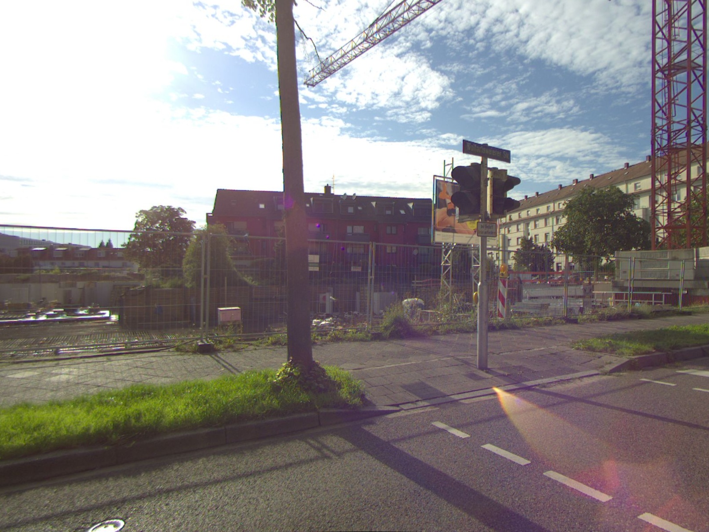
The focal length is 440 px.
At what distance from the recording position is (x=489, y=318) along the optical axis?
439 inches

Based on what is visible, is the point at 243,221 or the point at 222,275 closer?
the point at 222,275

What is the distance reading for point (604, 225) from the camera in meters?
42.4

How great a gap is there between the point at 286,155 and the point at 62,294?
63.1 m

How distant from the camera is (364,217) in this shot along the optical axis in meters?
65.3

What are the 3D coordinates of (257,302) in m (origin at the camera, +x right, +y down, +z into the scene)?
(-9.57, 3.43, 43.53)

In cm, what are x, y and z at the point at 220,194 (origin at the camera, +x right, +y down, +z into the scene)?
(-1908, -970, 6284)

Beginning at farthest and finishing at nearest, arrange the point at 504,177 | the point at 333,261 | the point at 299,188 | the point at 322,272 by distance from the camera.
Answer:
1. the point at 333,261
2. the point at 322,272
3. the point at 504,177
4. the point at 299,188

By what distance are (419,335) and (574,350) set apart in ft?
9.97

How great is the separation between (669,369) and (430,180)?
8168 millimetres

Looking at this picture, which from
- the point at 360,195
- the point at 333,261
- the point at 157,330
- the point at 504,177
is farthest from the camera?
the point at 360,195

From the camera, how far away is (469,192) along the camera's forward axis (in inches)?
259

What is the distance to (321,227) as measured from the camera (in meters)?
63.4

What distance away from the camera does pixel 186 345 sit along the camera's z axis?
7705 millimetres

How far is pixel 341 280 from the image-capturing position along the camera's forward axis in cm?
4880

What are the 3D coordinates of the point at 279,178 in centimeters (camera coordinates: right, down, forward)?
(-89, -101, 529)

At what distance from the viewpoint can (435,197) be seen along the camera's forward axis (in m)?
13.8

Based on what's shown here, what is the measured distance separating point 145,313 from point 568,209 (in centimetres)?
4172

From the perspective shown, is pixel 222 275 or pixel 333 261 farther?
pixel 333 261

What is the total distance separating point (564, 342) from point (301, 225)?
247 inches

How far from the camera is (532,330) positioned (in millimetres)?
10230

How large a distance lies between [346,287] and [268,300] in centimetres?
885

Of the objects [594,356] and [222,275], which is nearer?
[594,356]
